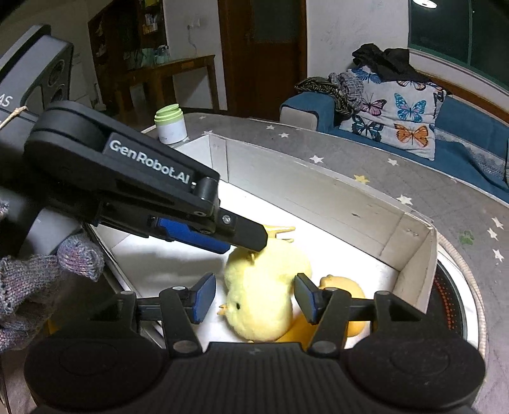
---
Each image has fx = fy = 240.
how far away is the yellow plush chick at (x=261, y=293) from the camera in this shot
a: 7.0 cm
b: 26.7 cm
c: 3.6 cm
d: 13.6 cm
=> d
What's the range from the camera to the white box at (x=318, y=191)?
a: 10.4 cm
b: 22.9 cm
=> b
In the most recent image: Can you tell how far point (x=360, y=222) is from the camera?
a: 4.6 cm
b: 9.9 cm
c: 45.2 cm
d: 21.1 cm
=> d
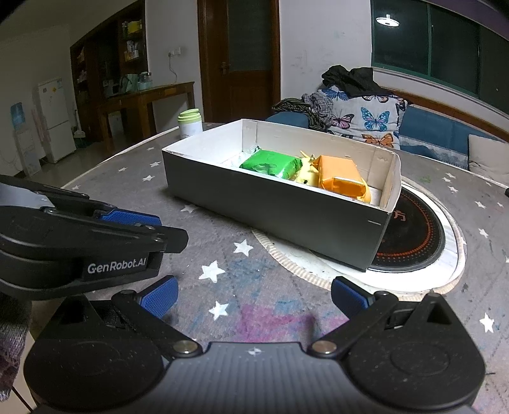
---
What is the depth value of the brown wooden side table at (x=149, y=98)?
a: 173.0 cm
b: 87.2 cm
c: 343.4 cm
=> a
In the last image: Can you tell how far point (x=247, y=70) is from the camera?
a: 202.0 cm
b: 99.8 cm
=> a
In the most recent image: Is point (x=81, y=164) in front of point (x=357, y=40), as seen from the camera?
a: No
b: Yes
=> a
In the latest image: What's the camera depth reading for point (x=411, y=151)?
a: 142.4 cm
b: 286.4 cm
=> a
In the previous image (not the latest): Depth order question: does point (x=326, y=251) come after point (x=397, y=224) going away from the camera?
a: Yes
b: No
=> a
